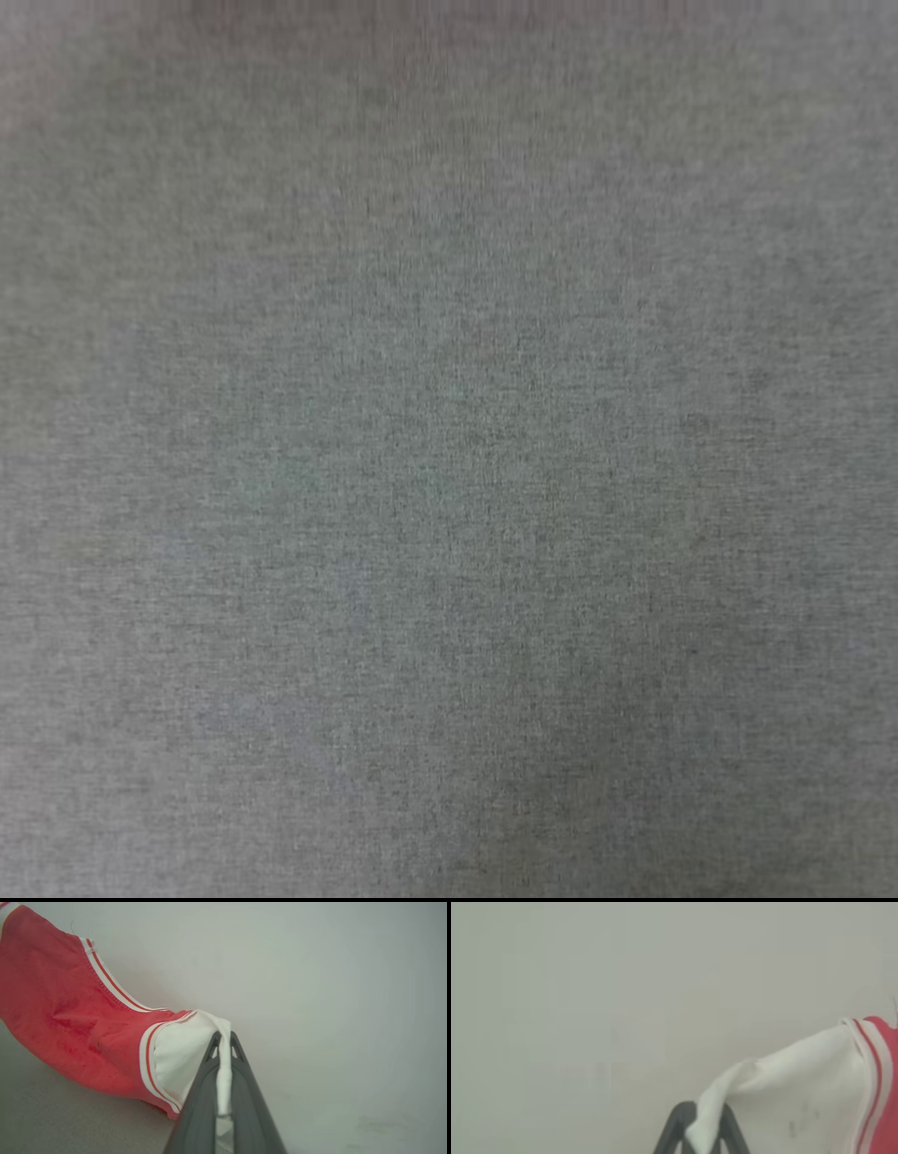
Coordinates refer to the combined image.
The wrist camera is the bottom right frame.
distance camera to point 502,939: 0.257 meters
point 626,975 camera distance: 0.268 meters
sensor-to-point 454,969 distance: 0.250 meters
distance camera to point 544,910: 0.262 meters
range point 635,982 to point 552,1027: 0.058 meters
point 635,982 depth (from camera): 0.269 meters
range to point 552,1027: 0.261 meters
point 451,990 camera distance: 0.249 meters
